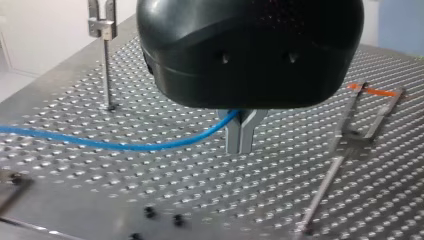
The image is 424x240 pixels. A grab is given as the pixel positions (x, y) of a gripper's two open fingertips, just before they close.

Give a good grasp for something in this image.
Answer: [[103, 158], [114, 141]]

